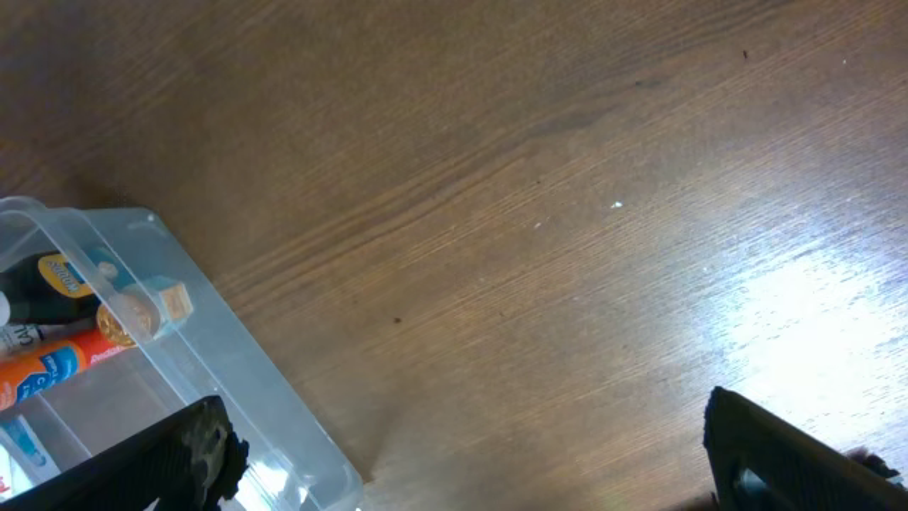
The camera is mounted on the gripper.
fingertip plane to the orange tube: 6.3 in
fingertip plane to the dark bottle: 7.6 in
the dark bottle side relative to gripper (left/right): left
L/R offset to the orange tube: left: 10.2 in
